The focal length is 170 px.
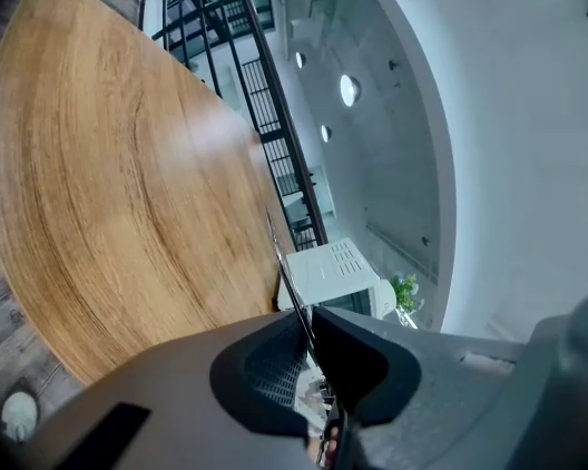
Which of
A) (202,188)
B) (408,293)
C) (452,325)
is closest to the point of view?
(202,188)

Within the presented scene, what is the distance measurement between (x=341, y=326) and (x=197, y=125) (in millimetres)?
374

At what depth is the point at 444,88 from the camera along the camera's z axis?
31.25 inches

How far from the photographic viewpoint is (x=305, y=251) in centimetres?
60.1

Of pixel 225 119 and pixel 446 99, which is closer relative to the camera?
pixel 225 119

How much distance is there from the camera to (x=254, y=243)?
0.428 m

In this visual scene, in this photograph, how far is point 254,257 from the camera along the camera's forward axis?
404mm

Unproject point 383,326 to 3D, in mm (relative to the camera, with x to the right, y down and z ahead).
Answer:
(43, 46, 71)

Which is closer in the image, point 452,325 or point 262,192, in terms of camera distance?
point 262,192

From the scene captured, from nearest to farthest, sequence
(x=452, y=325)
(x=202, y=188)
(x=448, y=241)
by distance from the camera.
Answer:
(x=202, y=188), (x=448, y=241), (x=452, y=325)

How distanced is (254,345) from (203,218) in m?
0.227

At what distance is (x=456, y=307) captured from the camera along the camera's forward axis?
1.548 meters

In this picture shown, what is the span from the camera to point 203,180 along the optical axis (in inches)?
10.35

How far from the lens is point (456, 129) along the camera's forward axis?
0.908 metres

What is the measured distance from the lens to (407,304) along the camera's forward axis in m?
0.502

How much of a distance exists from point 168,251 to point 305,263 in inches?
15.94

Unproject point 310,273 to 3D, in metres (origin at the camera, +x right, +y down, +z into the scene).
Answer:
(0.044, 0.109, 0.468)

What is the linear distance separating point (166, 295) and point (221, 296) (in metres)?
0.097

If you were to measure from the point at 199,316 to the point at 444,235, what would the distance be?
211.4cm

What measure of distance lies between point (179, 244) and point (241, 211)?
0.224 m

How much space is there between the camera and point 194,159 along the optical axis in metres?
0.244

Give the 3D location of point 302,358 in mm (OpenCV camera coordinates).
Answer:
(4, 84, 101)

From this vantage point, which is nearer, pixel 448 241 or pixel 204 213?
pixel 204 213
